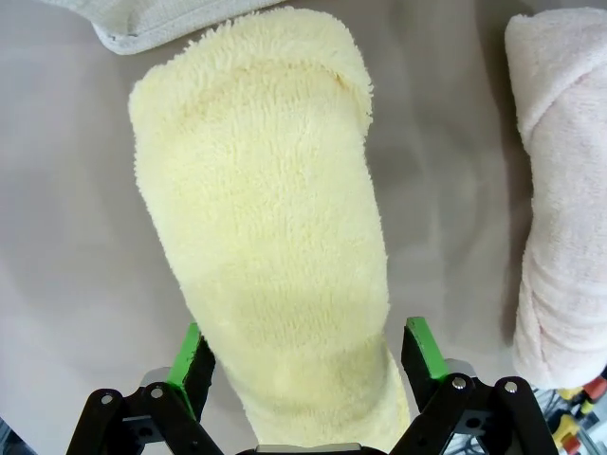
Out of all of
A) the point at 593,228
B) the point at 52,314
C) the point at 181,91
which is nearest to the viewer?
the point at 181,91

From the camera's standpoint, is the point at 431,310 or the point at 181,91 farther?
the point at 431,310

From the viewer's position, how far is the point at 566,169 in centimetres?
11.0

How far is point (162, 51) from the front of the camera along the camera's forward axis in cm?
12.7

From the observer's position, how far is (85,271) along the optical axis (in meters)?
0.160

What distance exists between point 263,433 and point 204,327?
58mm

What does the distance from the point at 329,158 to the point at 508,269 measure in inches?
6.11

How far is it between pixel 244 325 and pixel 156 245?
81 millimetres

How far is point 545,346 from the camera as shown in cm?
14.8

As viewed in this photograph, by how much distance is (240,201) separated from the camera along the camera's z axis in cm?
8.8

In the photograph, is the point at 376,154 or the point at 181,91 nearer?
the point at 181,91

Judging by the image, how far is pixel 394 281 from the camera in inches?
6.94

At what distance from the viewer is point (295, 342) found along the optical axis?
0.103 m

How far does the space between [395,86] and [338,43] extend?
69 mm

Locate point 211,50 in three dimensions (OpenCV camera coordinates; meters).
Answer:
(-0.023, -0.046, 0.076)

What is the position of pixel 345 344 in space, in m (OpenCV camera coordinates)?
(0.014, 0.036, 0.106)

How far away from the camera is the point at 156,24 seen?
0.114 m
